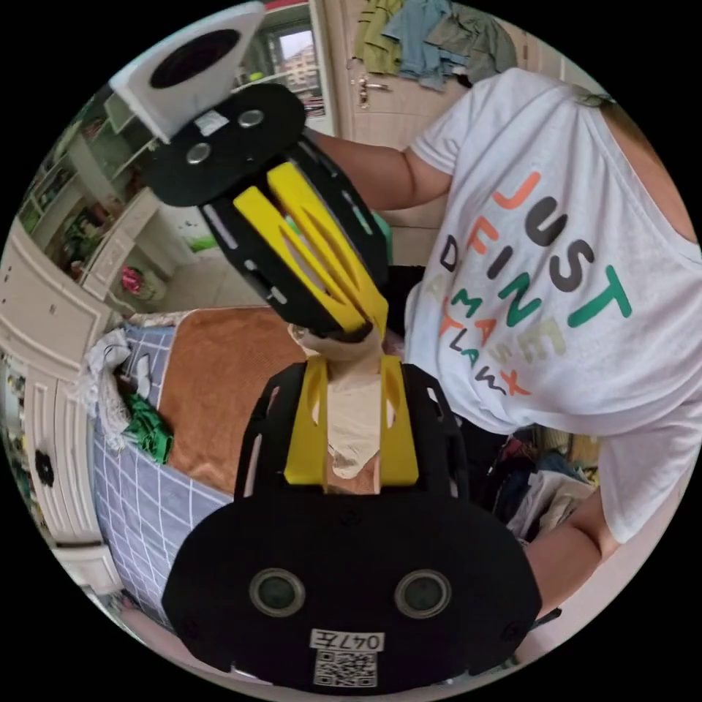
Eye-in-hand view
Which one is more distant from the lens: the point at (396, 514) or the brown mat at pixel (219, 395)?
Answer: the brown mat at pixel (219, 395)
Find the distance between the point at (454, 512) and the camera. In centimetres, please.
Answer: around 4.5 centimetres
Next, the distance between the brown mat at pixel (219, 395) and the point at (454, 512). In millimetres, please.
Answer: around 945 millimetres
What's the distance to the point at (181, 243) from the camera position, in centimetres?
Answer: around 165.3 centimetres
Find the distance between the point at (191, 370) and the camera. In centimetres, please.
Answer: around 81.1 centimetres
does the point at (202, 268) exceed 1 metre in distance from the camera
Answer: yes
